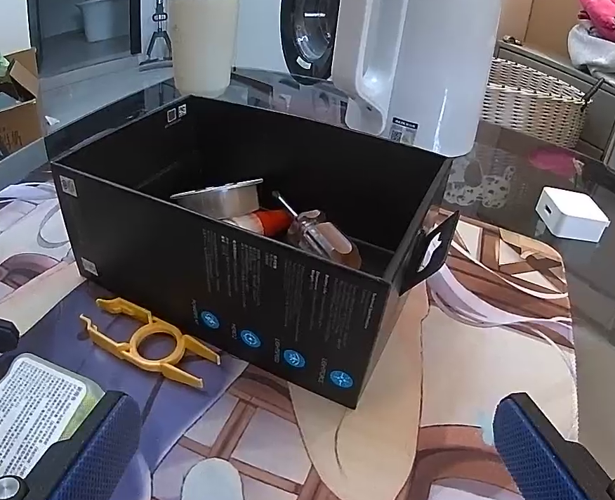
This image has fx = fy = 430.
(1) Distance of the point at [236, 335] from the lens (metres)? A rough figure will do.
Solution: ~0.18 m
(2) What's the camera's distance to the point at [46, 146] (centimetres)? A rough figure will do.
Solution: ~38 cm
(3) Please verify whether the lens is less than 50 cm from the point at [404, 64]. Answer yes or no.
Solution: yes
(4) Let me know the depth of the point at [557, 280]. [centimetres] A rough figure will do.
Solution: ~26 cm
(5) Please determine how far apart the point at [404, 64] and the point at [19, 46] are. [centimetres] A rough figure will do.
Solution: ~168 cm
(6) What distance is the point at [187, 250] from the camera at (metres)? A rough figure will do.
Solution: ~0.17 m
